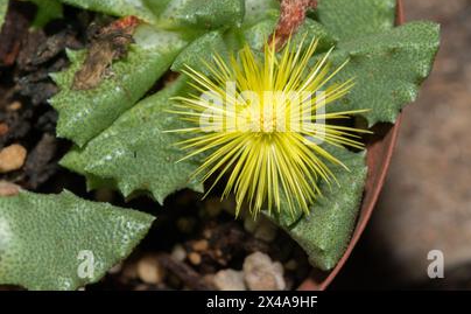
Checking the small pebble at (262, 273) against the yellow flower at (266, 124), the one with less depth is the yellow flower.
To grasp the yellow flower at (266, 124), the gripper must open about 2 centimeters.
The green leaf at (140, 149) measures 1 centimeter across.
